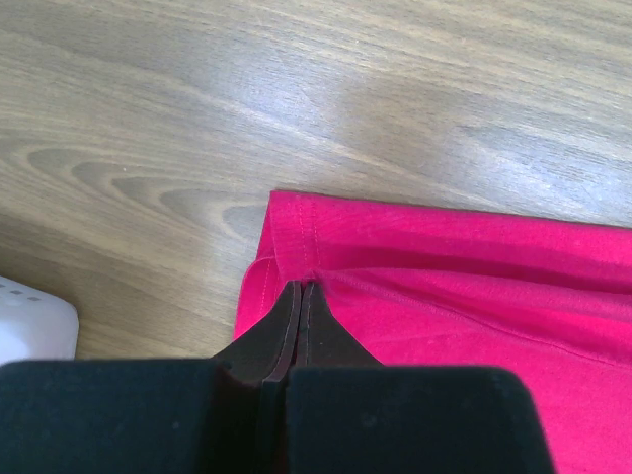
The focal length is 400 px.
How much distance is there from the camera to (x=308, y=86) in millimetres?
191

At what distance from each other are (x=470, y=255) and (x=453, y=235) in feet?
0.047

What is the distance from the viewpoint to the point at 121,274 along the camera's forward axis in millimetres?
232

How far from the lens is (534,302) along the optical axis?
196 mm

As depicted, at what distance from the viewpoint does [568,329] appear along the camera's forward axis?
0.661 feet

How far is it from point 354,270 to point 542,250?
0.305 feet

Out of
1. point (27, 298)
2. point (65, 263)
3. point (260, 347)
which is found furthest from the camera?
point (65, 263)

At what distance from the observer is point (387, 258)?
202 mm

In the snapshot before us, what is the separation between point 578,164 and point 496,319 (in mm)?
85

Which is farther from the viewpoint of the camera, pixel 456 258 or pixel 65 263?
pixel 65 263

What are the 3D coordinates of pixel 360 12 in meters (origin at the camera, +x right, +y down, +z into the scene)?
(0.020, -0.102, 0.180)

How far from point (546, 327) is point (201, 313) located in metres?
0.189

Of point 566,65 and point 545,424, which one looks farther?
point 545,424

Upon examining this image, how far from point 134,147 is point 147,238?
50 mm

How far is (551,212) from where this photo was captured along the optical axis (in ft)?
0.634

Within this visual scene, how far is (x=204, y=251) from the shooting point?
221 millimetres

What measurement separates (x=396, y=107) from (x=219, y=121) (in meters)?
0.088

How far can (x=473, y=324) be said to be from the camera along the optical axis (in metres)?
0.205

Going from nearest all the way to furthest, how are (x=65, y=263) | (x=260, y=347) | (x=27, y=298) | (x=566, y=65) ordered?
1. (x=260, y=347)
2. (x=566, y=65)
3. (x=27, y=298)
4. (x=65, y=263)

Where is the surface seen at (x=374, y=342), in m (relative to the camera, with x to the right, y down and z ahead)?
(0.032, 0.058, 0.217)

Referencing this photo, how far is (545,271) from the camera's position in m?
0.195

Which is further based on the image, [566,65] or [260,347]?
[566,65]

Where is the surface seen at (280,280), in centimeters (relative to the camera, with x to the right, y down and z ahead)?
(-1.9, 2.2, 20.7)
